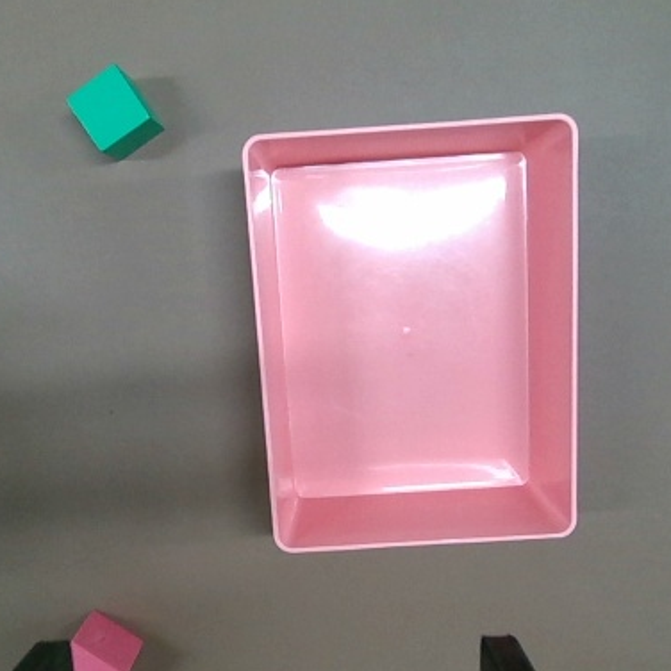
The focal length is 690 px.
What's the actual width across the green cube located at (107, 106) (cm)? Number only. 5.1
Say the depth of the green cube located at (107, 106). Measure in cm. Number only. 53.7
